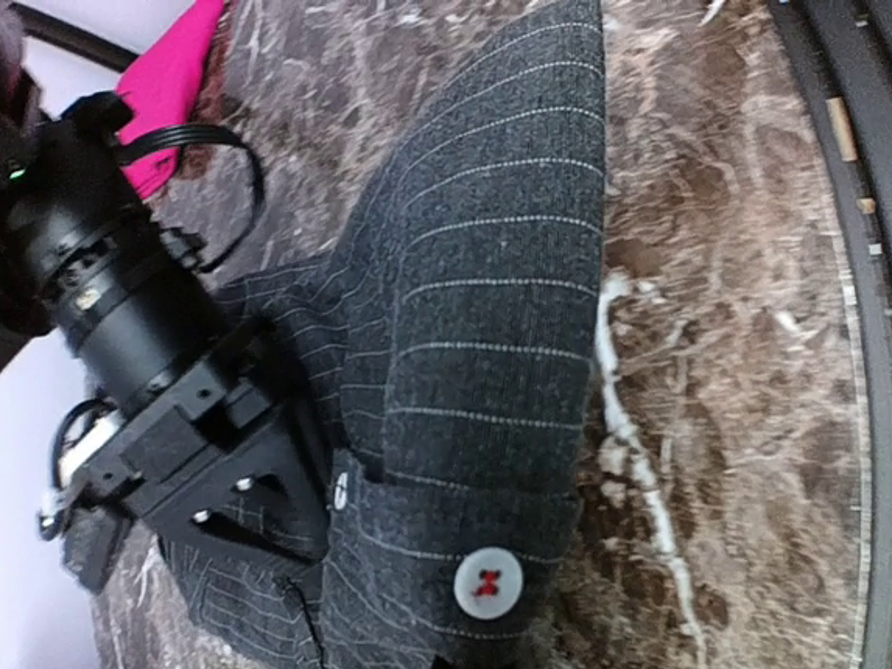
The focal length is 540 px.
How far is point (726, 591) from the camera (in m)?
0.167
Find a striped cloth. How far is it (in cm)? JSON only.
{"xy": [439, 330], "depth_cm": 9.8}
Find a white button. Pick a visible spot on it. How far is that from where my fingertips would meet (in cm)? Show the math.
Where the fingertips would meet: at (475, 658), depth ≈ 9.2 cm
White button: at (488, 576), depth ≈ 8.0 cm
Forward = object depth - fingertip depth = 8.0 - 9.2 = -1.2 cm
Right of the fingertips ≈ 0.1 cm
Down from the fingertips ≈ -2.2 cm
Total distance = √(forward² + right² + down²) = √((-1.2)² + 0.1² + (-2.2)²) = 2.5 cm
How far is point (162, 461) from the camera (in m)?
0.152
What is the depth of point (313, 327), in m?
0.235
